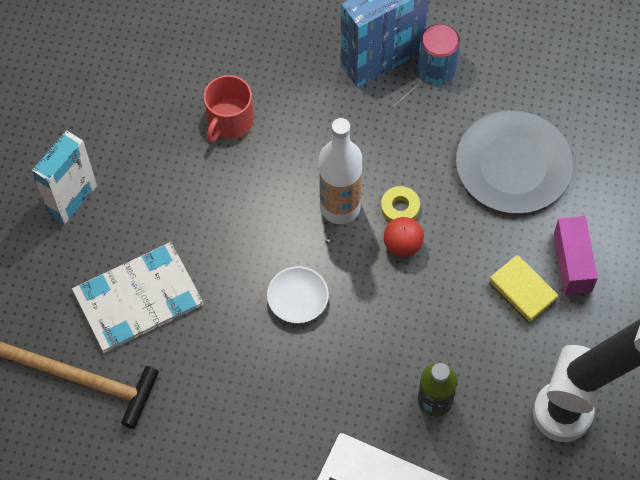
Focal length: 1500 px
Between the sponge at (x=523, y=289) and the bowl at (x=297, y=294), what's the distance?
Approx. 0.41 m
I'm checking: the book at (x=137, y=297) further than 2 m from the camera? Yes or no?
Yes
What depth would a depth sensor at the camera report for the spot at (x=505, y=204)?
Approx. 2.78 m
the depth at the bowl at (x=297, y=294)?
Approx. 2.72 m
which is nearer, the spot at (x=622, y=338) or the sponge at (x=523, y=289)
The spot at (x=622, y=338)
